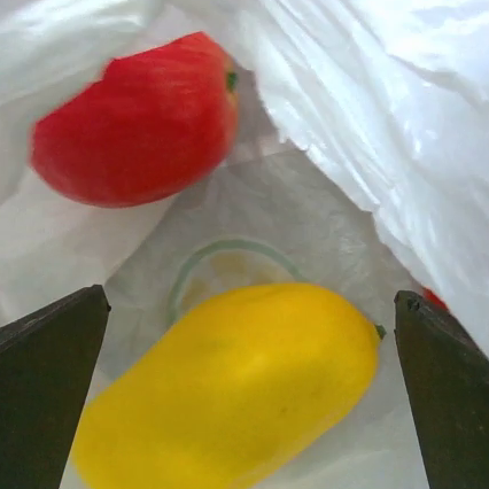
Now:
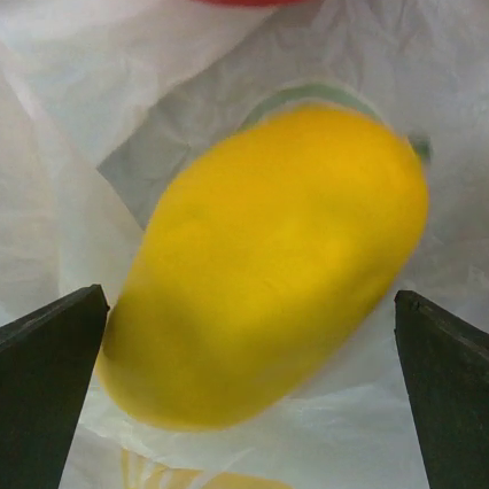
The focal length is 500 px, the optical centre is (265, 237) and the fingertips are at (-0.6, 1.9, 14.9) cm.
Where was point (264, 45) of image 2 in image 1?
[175, 223]
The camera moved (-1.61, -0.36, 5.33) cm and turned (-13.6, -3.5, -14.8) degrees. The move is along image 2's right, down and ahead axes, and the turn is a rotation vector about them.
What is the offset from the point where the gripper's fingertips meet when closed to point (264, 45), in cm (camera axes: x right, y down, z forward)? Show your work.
Same point in image 1: (175, 223)
Lens distortion: small
With the camera's turn undone = (175, 223) rotated by (13.6, 3.5, 14.8) degrees = (225, 83)
Disparity in x = 225 - 264 = -39 px
Pixels from centre = 225 - 265 = -40 px
Depth = (focal length * move right - pixels from centre * move ahead) / disparity = (500 * (-1.61) - (-40) * 5.33) / (-39) = (-805 - (-213.2)) / (-39) = -591.8 / (-39) = 15.2 cm
Right of the camera = (x - centre x) * depth / focal length = (264 - 265) * 15.2 / 500 = 0.0 cm
Down from the camera = (y - centre y) * depth / focal length = (45 - 237) * 15.2 / 500 = -5.8 cm
From the fingertips = (right, down, depth) - fingertips = (0.0, -5.8, 15.2) - (-0.6, 1.9, 14.9) = (0.6, -7.7, 0.3) cm
Between the fingers? no
